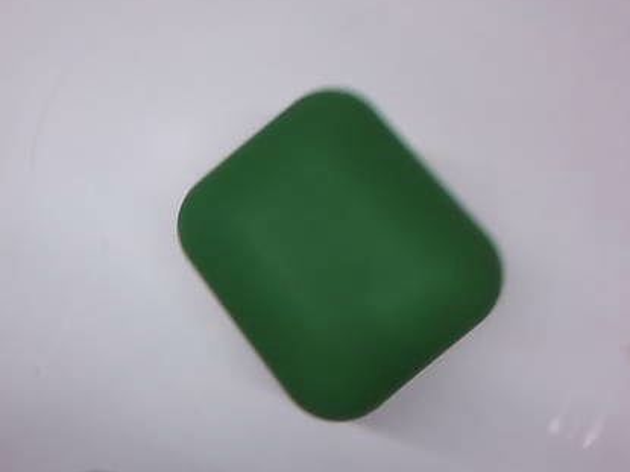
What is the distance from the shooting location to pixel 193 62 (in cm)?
31.4

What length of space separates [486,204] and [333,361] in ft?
0.353

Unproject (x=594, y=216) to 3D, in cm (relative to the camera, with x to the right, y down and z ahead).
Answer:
(11.2, -0.8, 28.8)

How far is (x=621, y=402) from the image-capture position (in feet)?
0.902

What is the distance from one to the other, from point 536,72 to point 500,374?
12.7cm

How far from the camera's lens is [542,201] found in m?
0.291

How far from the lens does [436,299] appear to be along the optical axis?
230 millimetres

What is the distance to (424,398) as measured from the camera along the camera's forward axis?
280 millimetres

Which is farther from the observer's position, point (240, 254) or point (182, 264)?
point (182, 264)

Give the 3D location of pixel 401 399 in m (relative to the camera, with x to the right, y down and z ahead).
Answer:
(0.034, 0.066, 0.281)

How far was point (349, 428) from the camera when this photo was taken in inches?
11.03

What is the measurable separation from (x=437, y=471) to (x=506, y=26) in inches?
7.38

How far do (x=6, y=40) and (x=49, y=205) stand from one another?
0.087 m

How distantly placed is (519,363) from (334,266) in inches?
3.86

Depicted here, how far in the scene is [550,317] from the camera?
28.3 centimetres

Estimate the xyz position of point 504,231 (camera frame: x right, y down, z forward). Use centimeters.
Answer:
(7.7, -0.2, 29.0)

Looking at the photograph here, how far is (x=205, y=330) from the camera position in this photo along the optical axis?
29.2 centimetres

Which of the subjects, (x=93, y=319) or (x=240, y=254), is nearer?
(x=240, y=254)

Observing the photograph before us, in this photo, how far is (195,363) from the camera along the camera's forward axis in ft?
0.950

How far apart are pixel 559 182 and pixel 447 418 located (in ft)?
0.348
